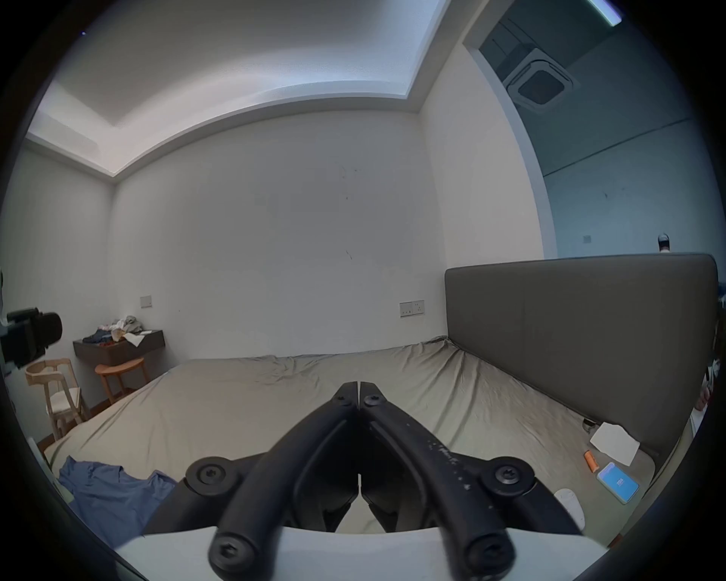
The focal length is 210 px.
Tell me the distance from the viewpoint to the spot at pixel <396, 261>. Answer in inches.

About 56.3 inches

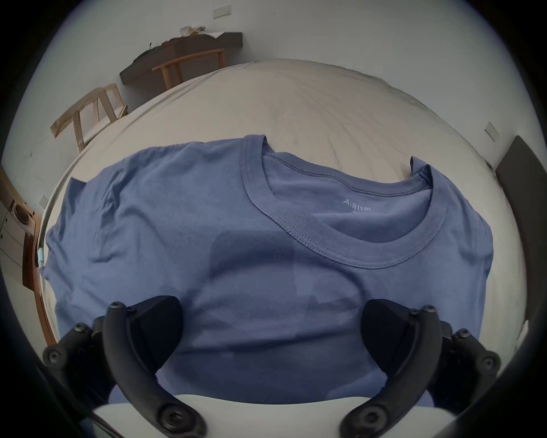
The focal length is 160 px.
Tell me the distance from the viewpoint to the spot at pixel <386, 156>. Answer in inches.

About 6.4 inches

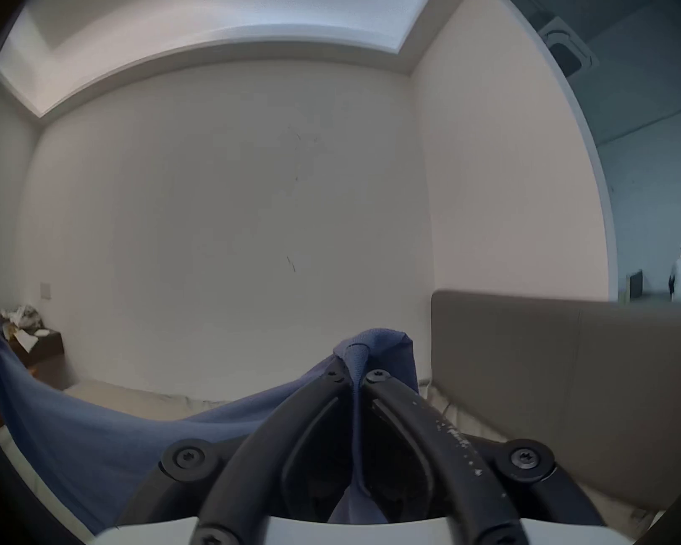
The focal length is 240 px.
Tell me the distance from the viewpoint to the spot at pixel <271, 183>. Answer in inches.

About 40.4 inches

